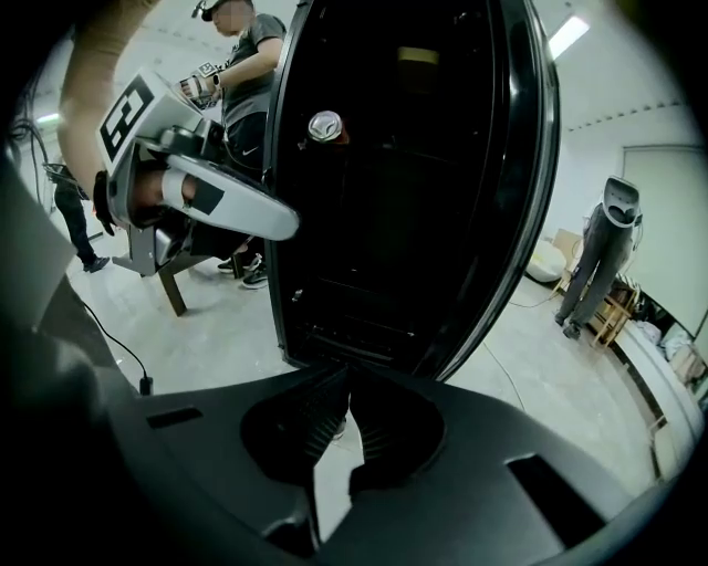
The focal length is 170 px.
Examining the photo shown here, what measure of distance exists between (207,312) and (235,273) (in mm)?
325

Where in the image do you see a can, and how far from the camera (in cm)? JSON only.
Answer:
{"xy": [323, 127], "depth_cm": 22.4}

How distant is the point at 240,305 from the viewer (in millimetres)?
714

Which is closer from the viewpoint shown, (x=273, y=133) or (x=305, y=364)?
(x=273, y=133)

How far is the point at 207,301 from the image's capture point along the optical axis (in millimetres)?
692

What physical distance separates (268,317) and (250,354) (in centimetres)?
19.3

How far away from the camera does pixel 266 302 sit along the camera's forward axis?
0.770m

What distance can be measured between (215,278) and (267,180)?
92.6cm

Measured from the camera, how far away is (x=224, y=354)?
49.1 cm

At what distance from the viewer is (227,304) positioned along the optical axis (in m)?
0.703

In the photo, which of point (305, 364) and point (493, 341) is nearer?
point (305, 364)

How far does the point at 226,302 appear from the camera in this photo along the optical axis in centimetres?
71.2

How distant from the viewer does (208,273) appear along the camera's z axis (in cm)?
88.3

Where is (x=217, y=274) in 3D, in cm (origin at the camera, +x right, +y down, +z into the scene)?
(-86.7, -4.7, 89.6)

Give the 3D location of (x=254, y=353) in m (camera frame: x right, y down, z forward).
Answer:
(-0.355, 0.256, 0.527)

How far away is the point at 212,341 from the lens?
0.524 meters

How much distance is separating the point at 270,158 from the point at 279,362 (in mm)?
581

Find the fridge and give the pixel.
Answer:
(408, 189)

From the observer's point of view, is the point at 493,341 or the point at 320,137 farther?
the point at 493,341
